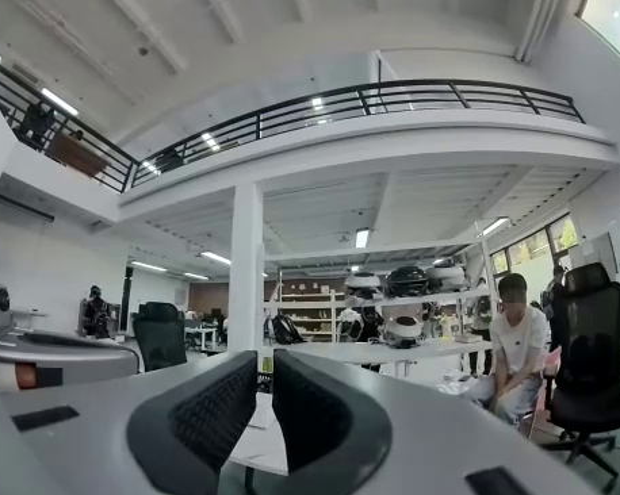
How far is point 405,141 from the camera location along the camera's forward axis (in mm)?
1747

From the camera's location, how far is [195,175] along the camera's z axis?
205.2 centimetres

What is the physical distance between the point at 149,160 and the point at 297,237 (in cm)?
321.5

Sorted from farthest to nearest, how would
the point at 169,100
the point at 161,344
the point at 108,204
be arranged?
the point at 169,100
the point at 108,204
the point at 161,344

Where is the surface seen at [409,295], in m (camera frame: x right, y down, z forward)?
(0.768, 0.358, 1.533)

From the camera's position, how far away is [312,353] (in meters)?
1.580

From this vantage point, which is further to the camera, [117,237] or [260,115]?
[117,237]

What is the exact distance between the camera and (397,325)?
5.441 ft

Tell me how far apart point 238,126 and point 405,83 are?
2.294 metres

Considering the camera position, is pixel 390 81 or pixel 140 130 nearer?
pixel 390 81

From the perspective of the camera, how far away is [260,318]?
1661mm

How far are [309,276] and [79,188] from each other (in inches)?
231.97

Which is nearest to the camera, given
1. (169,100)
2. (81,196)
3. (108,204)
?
(81,196)

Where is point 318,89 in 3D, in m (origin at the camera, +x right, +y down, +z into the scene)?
(0.347, -3.542, 4.048)

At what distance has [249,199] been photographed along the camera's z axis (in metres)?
1.867

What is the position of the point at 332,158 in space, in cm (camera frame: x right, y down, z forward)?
(22.3, -80.6, 182.4)

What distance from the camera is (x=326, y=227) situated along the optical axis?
12.393 ft

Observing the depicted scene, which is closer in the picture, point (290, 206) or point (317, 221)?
point (290, 206)

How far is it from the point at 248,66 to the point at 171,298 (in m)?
6.136

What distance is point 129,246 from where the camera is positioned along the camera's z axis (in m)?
3.559

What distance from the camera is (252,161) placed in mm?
1986

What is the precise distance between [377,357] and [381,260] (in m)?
1.007

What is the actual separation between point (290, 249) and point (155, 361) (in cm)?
392.7
